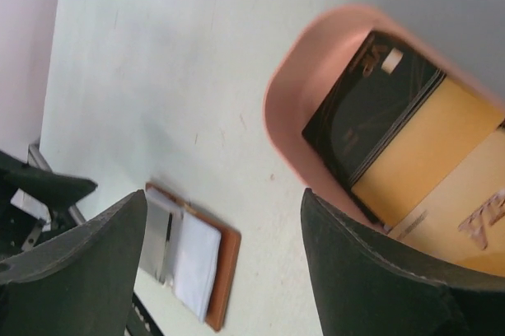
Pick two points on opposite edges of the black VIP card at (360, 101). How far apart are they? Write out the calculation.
Actual size ≈ 5.2 cm
Edges: (336, 80), (397, 132)
Apparent size = √((397 − 336)² + (132 − 80)²) = 80 px
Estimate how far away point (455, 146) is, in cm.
18.5
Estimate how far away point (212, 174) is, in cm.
34.9
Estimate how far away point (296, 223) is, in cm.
27.7
